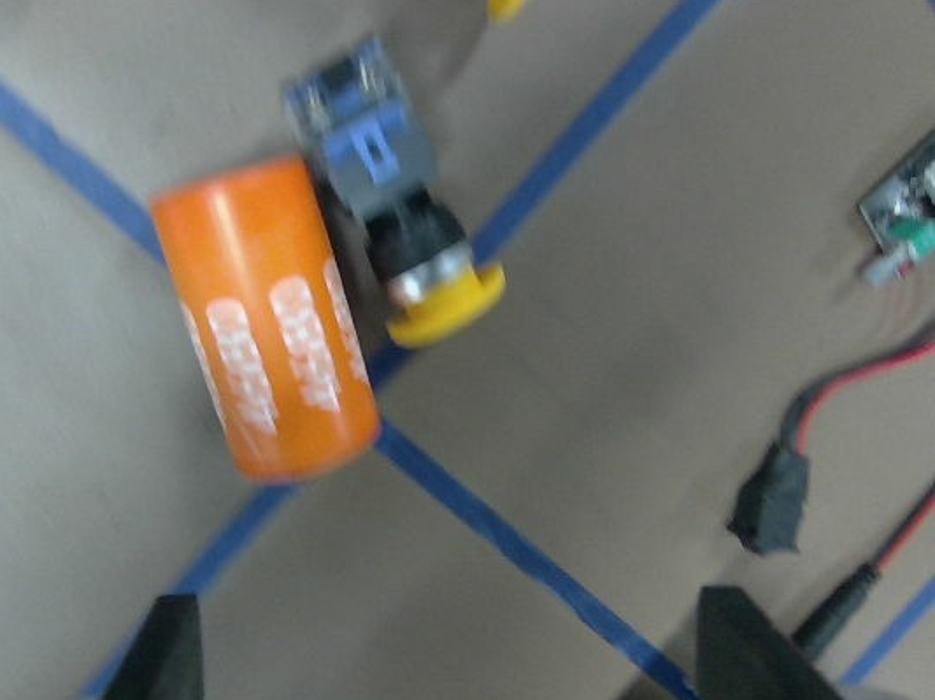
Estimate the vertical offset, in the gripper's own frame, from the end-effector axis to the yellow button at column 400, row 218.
Up 7.7 cm
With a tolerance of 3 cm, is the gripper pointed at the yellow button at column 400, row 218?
Nope
